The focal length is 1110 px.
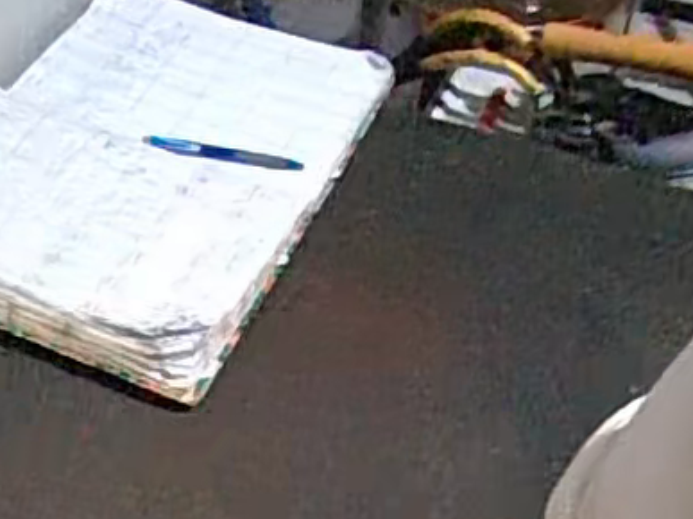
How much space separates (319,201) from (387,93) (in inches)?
5.84

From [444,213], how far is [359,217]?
78 mm

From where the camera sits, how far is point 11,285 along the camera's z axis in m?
0.82

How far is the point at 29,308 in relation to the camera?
0.80 metres

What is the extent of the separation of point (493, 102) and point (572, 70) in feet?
0.29

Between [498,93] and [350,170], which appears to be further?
[498,93]

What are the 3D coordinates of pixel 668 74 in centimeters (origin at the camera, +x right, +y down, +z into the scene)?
(30.0, -17.3, 105.1)

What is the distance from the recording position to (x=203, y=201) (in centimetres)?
89.7

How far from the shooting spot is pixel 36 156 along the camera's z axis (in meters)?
0.93

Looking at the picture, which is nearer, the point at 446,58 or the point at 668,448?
the point at 668,448

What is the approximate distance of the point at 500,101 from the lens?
1.10m

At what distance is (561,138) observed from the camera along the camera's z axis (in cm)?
102.8

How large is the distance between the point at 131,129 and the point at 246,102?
104 millimetres

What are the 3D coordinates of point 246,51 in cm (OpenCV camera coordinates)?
(-9.3, -19.4, 102.8)

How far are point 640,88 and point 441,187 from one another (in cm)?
22.7

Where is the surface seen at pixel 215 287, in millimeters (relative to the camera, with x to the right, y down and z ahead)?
(-99, 21, 839)

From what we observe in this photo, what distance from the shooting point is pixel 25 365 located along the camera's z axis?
32.46 inches

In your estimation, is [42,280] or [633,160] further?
[633,160]

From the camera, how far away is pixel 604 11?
5.557ft

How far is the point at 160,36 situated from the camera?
1.05 meters

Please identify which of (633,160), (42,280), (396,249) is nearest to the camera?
(42,280)

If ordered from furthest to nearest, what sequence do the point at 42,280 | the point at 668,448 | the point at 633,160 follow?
1. the point at 633,160
2. the point at 42,280
3. the point at 668,448

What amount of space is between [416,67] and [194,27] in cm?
21.6
